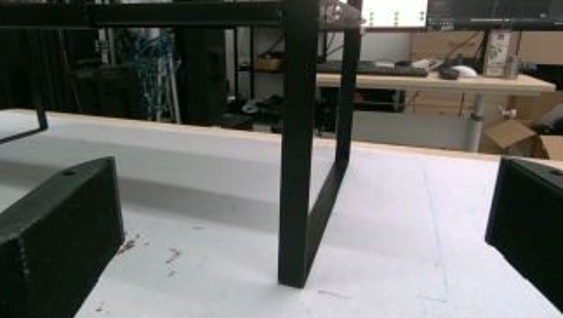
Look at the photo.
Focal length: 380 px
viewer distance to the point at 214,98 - 100.2 inches
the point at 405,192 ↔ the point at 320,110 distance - 107.0 inches
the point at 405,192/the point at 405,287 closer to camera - the point at 405,287
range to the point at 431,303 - 7.9 inches
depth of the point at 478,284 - 8.5 inches
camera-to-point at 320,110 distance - 118.5 inches
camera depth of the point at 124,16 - 8.8 inches
